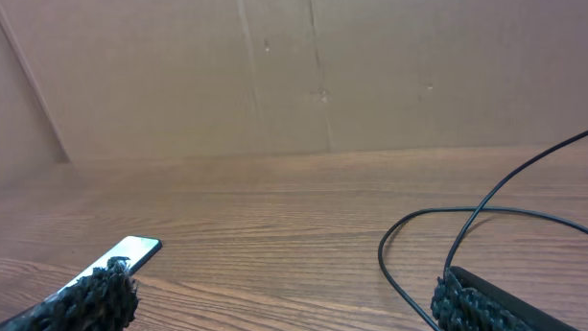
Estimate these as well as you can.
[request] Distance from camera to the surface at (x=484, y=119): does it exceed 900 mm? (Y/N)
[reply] N
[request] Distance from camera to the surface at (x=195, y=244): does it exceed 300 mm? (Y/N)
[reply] Y
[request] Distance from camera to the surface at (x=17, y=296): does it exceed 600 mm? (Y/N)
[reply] N
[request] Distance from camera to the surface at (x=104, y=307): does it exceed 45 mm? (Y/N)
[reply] Y
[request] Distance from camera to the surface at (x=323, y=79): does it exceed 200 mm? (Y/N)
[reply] Y
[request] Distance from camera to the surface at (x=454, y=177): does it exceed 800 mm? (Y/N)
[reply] N
